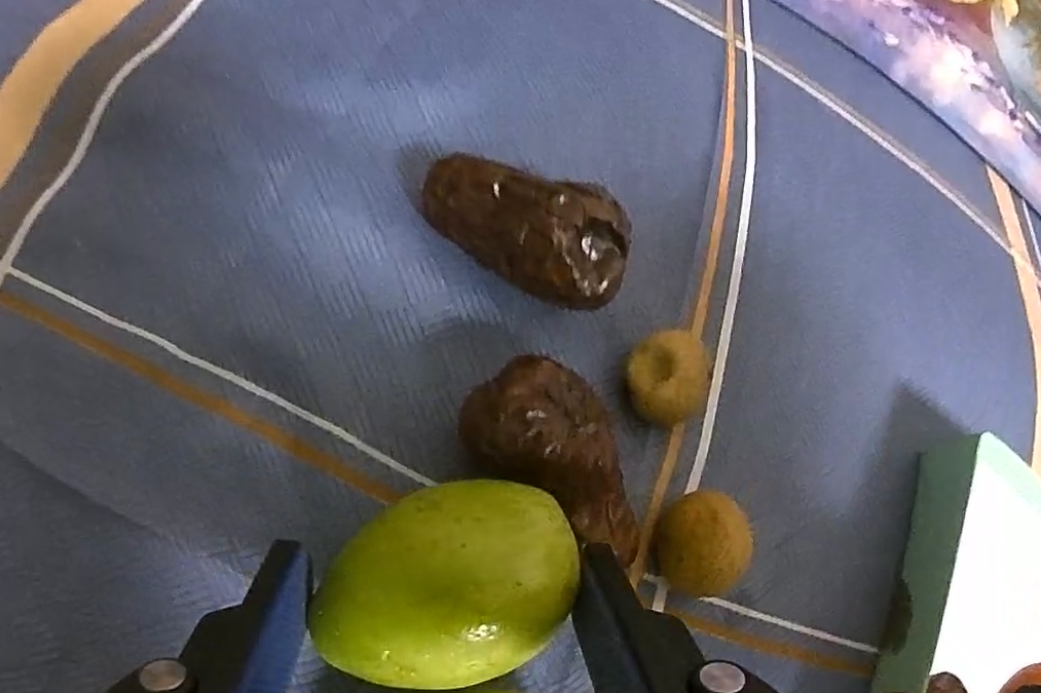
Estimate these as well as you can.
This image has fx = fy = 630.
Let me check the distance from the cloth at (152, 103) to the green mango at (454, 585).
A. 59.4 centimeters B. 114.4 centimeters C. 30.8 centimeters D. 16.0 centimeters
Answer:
D
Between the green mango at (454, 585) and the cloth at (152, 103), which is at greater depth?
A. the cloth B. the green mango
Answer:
A
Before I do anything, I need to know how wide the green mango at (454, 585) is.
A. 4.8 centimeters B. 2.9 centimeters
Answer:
A
